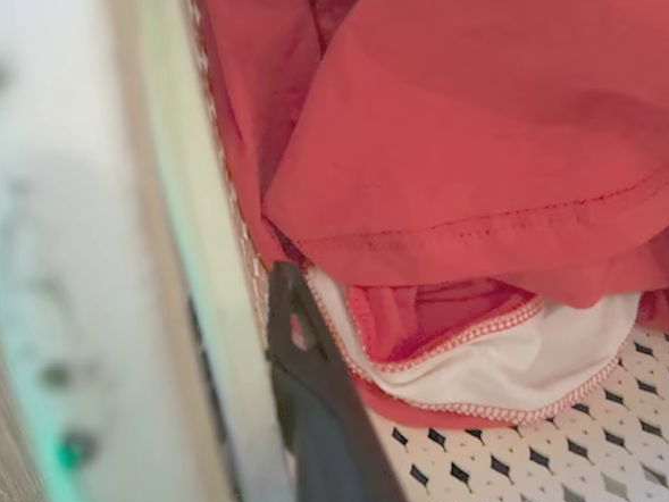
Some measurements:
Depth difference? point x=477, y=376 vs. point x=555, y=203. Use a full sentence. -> The difference in camera distance, point x=477, y=376 minus point x=555, y=203, is 2.2 cm.
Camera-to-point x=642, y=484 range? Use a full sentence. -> Point x=642, y=484 appears at a camera distance of 15.4 cm.
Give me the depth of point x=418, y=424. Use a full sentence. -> By my estimate, point x=418, y=424 is 16.7 cm from the camera.
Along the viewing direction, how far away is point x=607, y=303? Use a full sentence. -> The camera sees point x=607, y=303 at a depth of 17.5 cm.
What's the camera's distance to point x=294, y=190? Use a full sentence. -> Point x=294, y=190 lies at roughly 13.9 cm from the camera.
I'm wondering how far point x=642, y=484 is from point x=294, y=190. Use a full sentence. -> Between point x=294, y=190 and point x=642, y=484, the distance is 11.7 cm.
